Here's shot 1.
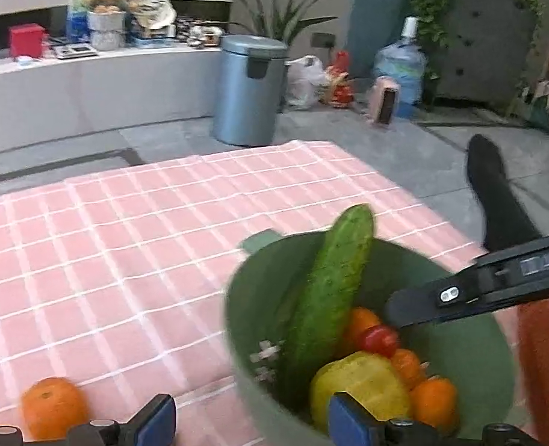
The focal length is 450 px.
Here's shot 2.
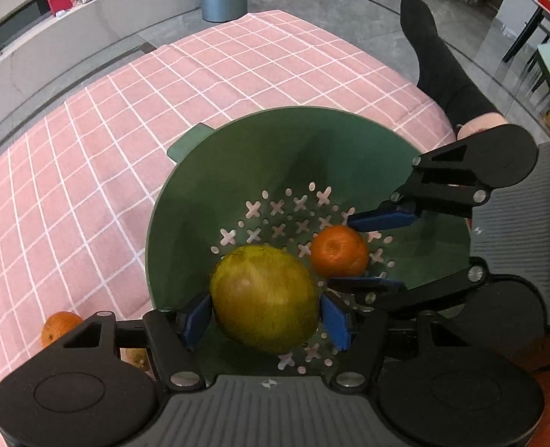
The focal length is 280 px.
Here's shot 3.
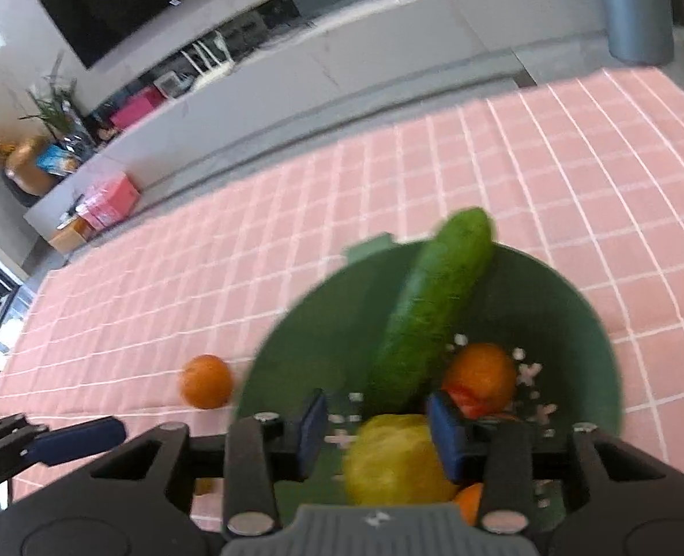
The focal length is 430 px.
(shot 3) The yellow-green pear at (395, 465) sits 18.7 cm from the camera.
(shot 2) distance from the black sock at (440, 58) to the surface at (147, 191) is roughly 40.9 cm
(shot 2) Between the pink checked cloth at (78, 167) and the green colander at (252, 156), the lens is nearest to the green colander.
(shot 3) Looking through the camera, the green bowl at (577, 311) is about 18.3 cm away.
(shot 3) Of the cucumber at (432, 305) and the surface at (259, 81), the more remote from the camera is the surface at (259, 81).
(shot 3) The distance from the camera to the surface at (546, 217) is 31.8 cm.
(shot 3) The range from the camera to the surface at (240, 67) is 154.9 cm.
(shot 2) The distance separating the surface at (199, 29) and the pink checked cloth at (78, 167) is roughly 128.0 cm.
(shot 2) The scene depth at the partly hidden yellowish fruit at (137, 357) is 15.9 cm.
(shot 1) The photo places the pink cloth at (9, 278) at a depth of 35.0 cm.
